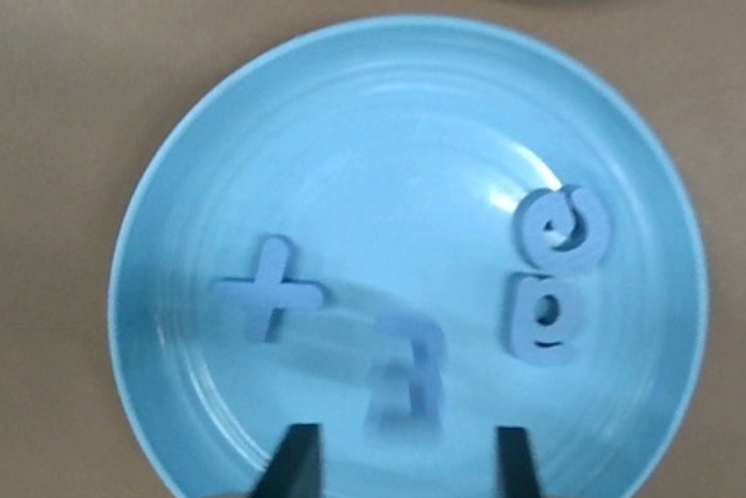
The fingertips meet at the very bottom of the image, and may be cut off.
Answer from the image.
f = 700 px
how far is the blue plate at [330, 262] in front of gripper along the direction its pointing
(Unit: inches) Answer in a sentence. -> For the fingertips to be even with the blue plate at [330, 262], the arm must advance 3.1 in.
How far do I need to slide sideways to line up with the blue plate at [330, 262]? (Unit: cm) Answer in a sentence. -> To be in line with the blue plate at [330, 262], the fingertips should slide 3.1 cm left.
